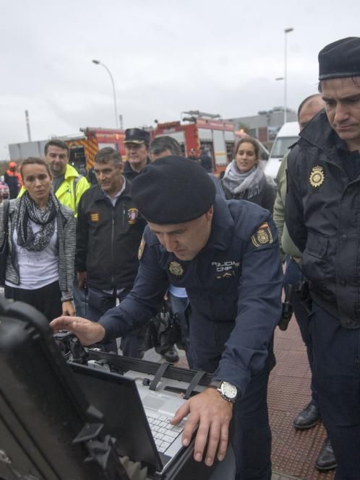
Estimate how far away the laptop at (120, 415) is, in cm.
109.2
